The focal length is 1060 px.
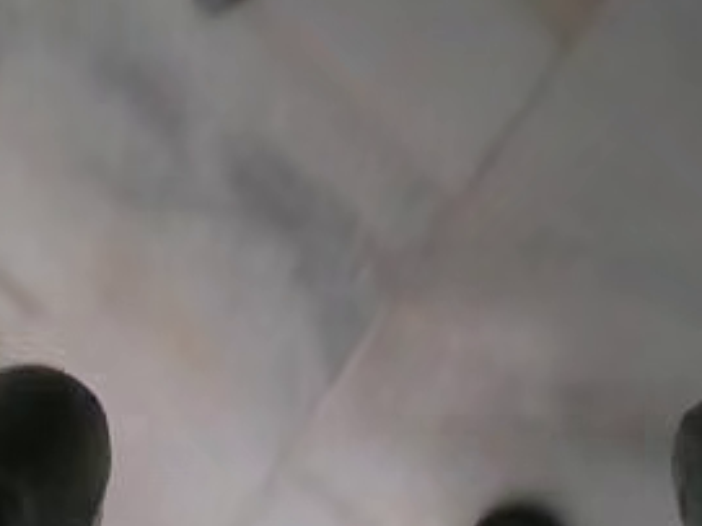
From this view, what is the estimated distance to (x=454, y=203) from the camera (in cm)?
62.6

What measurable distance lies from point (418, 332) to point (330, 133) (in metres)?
0.128

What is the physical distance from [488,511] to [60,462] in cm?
55.2

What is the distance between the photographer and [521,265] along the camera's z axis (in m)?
0.622

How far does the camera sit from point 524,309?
62.0cm

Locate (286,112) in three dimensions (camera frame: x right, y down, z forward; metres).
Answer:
(-0.039, -0.087, 0.632)

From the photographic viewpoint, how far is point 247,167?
0.631m

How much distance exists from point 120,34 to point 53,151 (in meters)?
0.080

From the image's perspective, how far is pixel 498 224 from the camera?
24.57 inches

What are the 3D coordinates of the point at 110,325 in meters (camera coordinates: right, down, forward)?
(-0.144, 0.038, 0.627)

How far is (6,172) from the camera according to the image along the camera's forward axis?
636 millimetres

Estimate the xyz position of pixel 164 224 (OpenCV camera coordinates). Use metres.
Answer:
(-0.111, -0.022, 0.630)

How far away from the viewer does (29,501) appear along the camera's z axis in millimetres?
75

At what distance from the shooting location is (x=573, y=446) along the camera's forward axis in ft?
2.014

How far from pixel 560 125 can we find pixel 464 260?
95 millimetres

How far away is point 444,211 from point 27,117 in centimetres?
25.4

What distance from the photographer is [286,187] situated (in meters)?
0.629

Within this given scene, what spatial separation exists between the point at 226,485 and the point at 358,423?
87 mm
